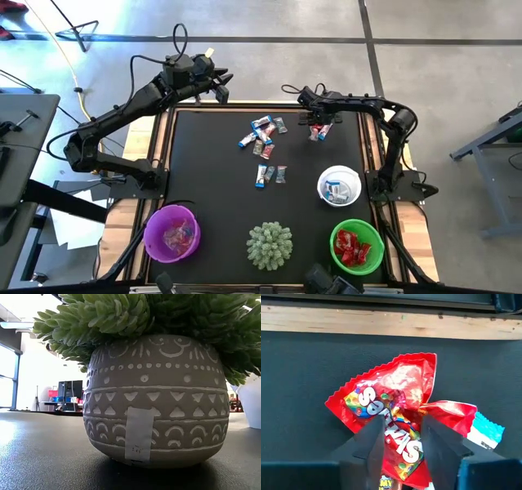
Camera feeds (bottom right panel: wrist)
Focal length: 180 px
<question>Pick the farther one: the spot at pixel (373, 460) or the spot at pixel (420, 368).</question>
<answer>the spot at pixel (420, 368)</answer>
<question>So is the blue-and-white candy @ (487, 430) further from the camera than 200 millimeters, would you say? (yes/no)</question>
<answer>no</answer>
<question>Check whether the distance from the camera to the spot at pixel (391, 466) exceeds 50 millimeters. (yes/no)</question>
<answer>yes</answer>
<question>In this picture, how far from the camera is the spot at pixel (315, 366)?</question>
<answer>107 millimeters</answer>
